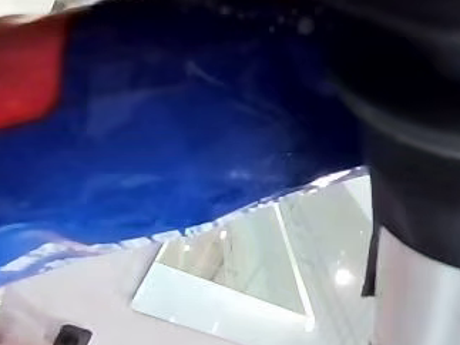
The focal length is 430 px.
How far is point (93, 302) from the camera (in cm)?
82.1
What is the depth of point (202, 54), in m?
0.07
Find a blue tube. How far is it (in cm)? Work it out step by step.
Position in the image: (98, 134)
Endpoints: (12, 15), (90, 254)
Size in the image = sqrt((90 - 12)^2 + (254 - 15)^2) = 251 px
True size: about 5.2 cm
Depth = focal length * true size / size in the image = 430 * 5.2 / 251 = 8.9 cm
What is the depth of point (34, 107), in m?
0.08
